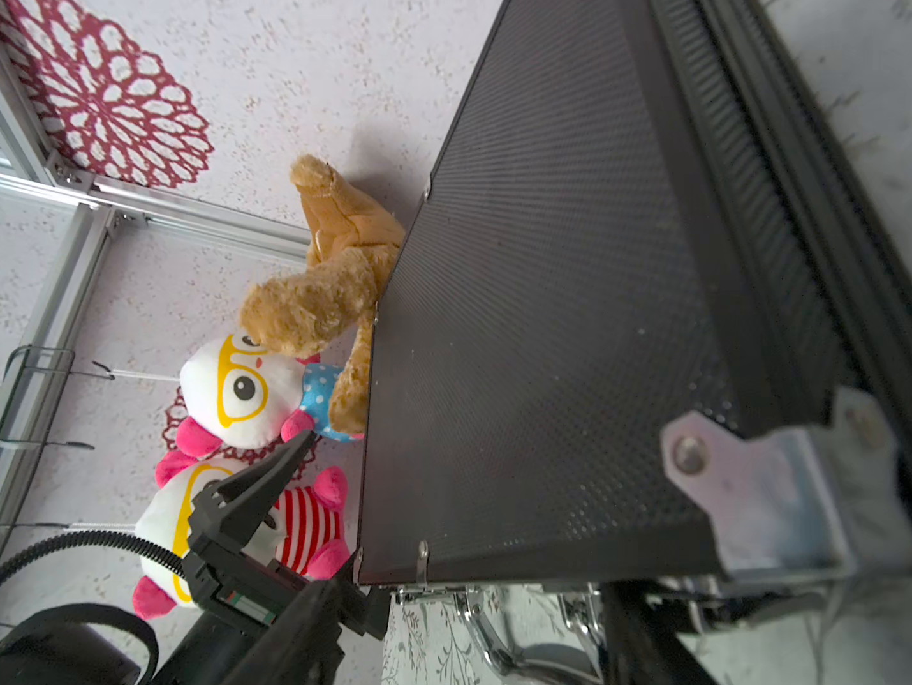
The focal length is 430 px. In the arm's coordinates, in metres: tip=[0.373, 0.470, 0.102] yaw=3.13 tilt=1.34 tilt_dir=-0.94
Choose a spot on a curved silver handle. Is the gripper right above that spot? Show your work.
Curved silver handle: pixel (562, 678)
Where the gripper would land: (531, 607)
Gap right in the picture ≈ -0.079 m (measured parallel to the ground, though from here the point appears right of the landing spot)
Gap up in the picture ≈ -0.029 m
Picture right, in the arm's axes = (cos(yaw), sin(yaw)) = (cos(3.13), sin(3.13)) = (-1.000, 0.012)
Picture up, in the arm's axes = (-sin(yaw), cos(yaw)) = (-0.012, -1.000)
Move = gap right × picture right + gap up × picture up = -0.079 × (-1.000, 0.012) + (-0.029) × (-0.012, -1.000) = (0.079, 0.028) m
New position = tip + move = (0.373, 0.470) + (0.079, 0.028) = (0.452, 0.498) m
Length of the move = √(0.079² + 0.028²) = 0.084 m
Lined up (within 0.02 m)? 0.084 ≥ 0.02, so no
